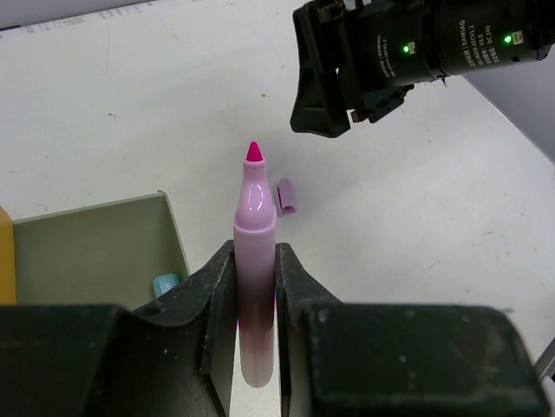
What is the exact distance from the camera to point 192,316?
2.66 inches

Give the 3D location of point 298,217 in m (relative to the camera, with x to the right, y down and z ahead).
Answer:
(0.034, 0.007, 0.417)

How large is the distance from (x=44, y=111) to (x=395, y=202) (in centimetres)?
45.7

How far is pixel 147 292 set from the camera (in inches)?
12.43

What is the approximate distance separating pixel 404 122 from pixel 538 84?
10.80 inches

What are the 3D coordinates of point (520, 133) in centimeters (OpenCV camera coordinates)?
(44.8, -14.0, 60.3)

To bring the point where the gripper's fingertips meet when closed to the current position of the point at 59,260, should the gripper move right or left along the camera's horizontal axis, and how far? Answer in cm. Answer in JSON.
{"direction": "left", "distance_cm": 16.6}

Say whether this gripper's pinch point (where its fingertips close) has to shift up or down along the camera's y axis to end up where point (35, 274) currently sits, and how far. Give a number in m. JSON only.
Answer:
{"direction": "down", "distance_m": 0.033}

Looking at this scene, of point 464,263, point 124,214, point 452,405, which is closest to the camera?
point 452,405

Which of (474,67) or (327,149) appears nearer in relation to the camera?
(474,67)

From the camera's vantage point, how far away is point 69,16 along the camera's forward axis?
0.503 m

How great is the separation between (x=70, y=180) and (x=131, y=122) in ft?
0.340

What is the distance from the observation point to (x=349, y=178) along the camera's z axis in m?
0.461

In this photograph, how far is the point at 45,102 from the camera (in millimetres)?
410

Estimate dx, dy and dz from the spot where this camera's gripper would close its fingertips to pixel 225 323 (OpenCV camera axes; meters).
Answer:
(-0.005, 0.007, -0.076)

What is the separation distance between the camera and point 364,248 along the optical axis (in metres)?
0.418

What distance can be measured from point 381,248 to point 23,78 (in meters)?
0.493

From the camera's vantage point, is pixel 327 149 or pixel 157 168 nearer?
pixel 157 168

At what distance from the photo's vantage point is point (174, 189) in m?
0.396

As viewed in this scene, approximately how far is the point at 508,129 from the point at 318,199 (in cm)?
41.0

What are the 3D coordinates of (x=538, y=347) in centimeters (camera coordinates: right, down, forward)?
(32.7, 16.5, 41.2)

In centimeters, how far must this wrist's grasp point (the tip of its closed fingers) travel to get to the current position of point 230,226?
24.6

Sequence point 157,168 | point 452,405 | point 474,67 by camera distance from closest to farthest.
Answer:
1. point 452,405
2. point 474,67
3. point 157,168

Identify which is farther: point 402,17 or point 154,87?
point 154,87

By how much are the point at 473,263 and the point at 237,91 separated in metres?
0.397

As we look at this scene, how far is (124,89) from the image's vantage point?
1.458 feet

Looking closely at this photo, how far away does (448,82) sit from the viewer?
0.611m
